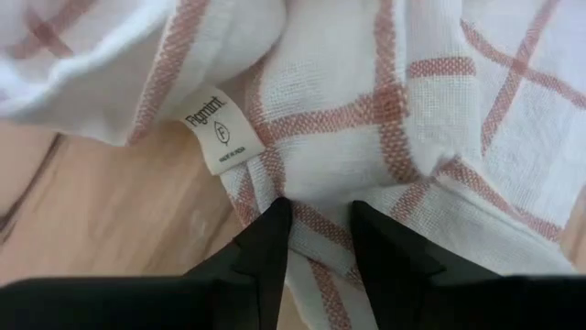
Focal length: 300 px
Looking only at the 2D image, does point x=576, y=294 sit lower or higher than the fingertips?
Lower

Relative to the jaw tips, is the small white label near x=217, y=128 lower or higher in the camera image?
Higher

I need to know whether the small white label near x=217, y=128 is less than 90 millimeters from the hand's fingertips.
Yes

